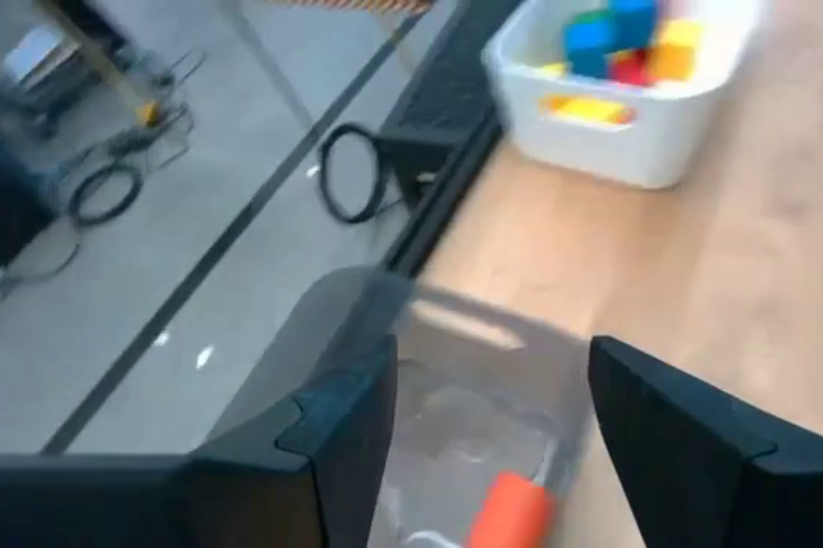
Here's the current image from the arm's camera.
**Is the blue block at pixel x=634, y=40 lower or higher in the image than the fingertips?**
higher

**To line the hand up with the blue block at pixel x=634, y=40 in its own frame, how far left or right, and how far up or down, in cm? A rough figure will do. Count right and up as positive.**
12, 10

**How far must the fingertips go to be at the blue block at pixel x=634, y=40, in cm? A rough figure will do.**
33

